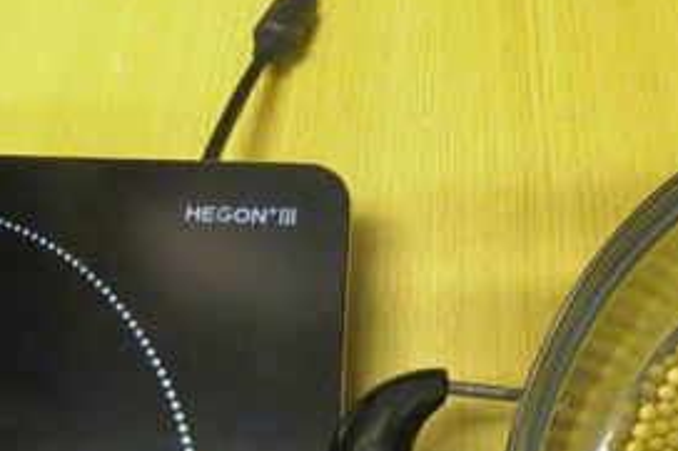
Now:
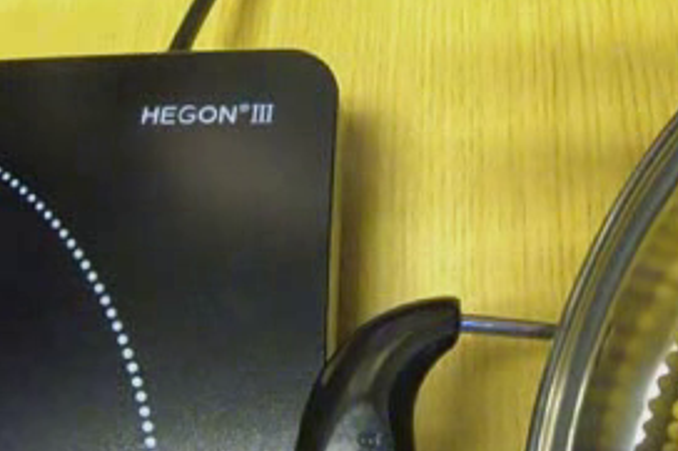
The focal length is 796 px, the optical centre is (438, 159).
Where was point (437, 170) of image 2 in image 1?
[427, 270]
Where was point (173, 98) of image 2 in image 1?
[210, 199]
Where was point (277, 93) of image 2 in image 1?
[300, 200]
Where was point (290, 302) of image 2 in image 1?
[311, 371]
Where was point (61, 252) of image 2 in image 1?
[116, 323]
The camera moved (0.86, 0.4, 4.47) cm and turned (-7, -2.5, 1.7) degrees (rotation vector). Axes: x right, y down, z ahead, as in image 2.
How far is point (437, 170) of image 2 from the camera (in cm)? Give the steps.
Same point in image 1: (427, 270)
Lens distortion: too large to triangulate
Estimated depth ≈ 23.5 cm
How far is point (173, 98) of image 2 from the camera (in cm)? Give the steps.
Same point in image 1: (210, 199)
Lens distortion: too large to triangulate
Estimated depth ≈ 19.3 cm
